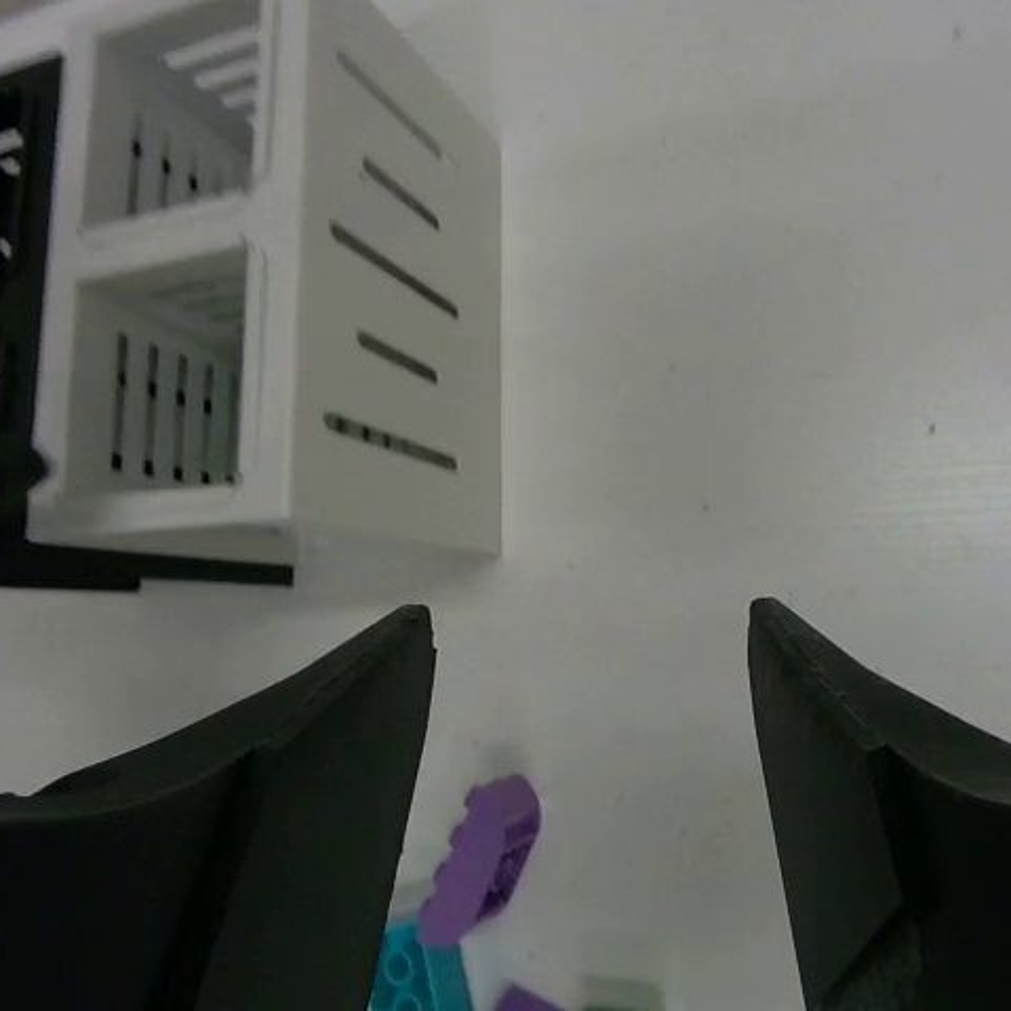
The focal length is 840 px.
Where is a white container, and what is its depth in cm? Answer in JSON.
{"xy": [270, 359], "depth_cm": 24.2}
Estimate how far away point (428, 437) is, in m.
0.307
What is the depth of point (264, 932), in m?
0.079
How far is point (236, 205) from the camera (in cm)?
25.3
